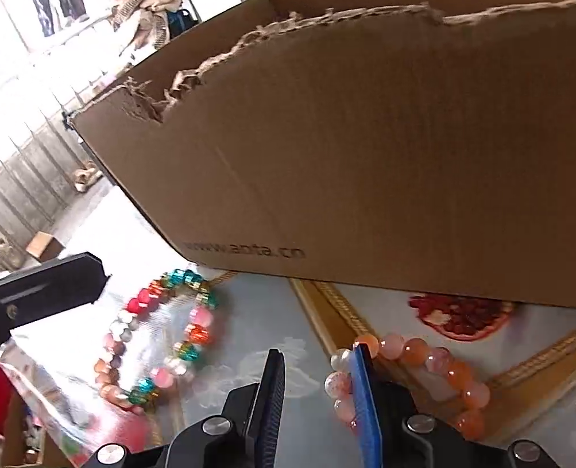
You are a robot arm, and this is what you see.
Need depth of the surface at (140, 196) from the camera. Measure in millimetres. I'd estimate 167 mm.
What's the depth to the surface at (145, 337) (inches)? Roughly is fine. That's 8 in.
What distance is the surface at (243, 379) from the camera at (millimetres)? Looks like 146 mm.
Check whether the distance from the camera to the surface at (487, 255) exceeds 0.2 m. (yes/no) no
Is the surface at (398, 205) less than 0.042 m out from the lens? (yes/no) no
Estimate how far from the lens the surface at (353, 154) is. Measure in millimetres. It's roughly 96 mm from the lens.
